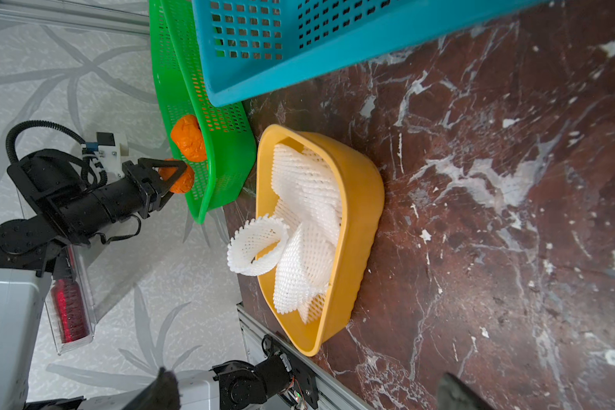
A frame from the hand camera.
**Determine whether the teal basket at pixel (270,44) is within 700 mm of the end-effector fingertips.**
Yes.

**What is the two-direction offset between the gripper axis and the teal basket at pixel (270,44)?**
Left by 43 mm, then up by 137 mm.

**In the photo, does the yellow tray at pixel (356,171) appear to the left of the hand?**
No.

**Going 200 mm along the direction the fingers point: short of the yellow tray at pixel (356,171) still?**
No.

